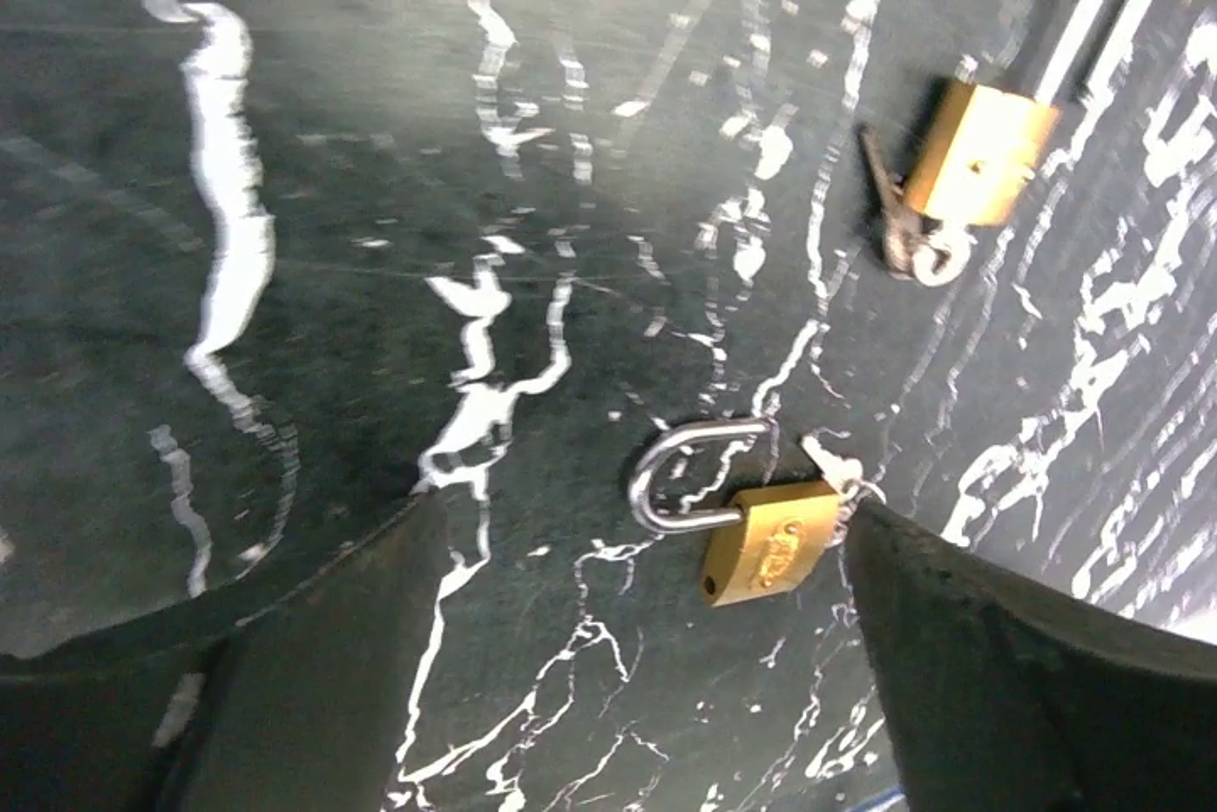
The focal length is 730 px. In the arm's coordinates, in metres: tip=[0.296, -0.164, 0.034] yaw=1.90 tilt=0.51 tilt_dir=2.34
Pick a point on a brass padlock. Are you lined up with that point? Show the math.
Brass padlock: pixel (771, 537)
Spot straight below the gripper: (602, 446)
Offset right in the picture ≈ 0.044 m
Offset up in the picture ≈ -0.042 m
Picture right, in the arm's axes = (cos(yaw), sin(yaw)) = (cos(1.90), sin(1.90)) = (-0.323, 0.946)
Picture up, in the arm's axes = (-sin(yaw), cos(yaw)) = (-0.946, -0.323)
Move = offset right * picture right + offset up * picture up = 0.044 * (-0.323, 0.946) + (-0.042) * (-0.946, -0.323) = (0.026, 0.055) m
Target = tip + move = (0.296, -0.164) + (0.026, 0.055) = (0.322, -0.109) m
Length of the move = sqrt(0.026^2 + 0.055^2) = 0.061 m
Lined up (within 0.02 m)? 0.061 >= 0.02, so no
